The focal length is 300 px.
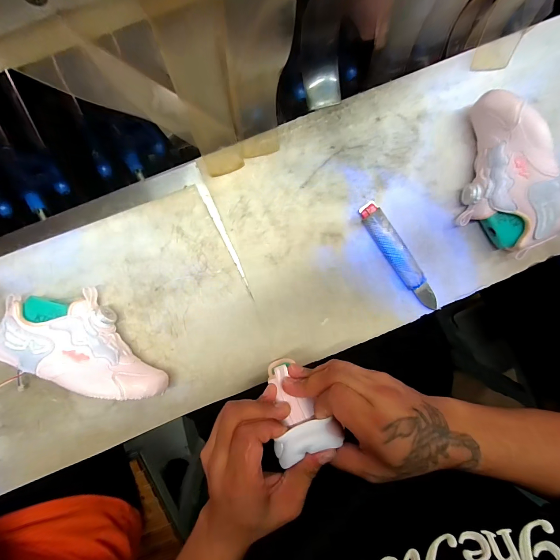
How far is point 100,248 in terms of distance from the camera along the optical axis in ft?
1.21

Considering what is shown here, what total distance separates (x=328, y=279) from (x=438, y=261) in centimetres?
15.2

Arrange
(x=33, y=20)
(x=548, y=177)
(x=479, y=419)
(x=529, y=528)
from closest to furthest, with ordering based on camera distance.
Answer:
(x=33, y=20) → (x=529, y=528) → (x=479, y=419) → (x=548, y=177)

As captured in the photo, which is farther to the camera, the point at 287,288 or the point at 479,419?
the point at 287,288

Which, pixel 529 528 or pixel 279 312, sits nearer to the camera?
pixel 529 528

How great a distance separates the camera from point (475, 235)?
0.39m

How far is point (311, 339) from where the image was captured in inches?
15.48

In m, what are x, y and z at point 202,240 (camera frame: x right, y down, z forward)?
(-0.095, -0.048, 0.375)

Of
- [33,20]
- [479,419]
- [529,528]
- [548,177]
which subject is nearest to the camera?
[33,20]

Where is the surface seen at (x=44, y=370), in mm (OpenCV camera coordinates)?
(-242, 94, 311)

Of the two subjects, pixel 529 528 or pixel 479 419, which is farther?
pixel 479 419

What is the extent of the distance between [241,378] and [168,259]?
18.0 centimetres

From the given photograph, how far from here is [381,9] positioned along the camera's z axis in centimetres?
35.2

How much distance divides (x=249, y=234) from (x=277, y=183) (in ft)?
0.24

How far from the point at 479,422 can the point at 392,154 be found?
31.4 centimetres

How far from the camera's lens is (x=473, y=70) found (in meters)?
0.37

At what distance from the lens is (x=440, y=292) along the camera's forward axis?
0.39m

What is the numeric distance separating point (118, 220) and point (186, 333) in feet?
0.52

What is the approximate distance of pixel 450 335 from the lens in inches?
39.36

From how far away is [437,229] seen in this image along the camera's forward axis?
39.1 cm

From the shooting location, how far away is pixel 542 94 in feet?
1.24

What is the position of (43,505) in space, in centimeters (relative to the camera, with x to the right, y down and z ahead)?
(-40.2, 38.4, 50.5)
